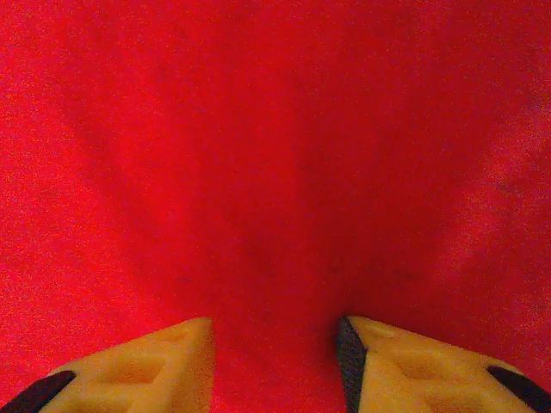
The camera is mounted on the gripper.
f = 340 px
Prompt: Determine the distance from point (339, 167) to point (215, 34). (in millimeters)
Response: Roughly 41 mm.

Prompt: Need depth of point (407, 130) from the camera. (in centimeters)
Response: I'd say 7.0 cm.

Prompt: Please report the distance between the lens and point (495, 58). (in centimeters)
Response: 6.1 cm from the camera.

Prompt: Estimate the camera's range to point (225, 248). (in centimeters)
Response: 9.7 cm.

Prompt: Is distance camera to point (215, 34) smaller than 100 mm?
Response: Yes

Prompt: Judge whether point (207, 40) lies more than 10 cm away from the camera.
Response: No

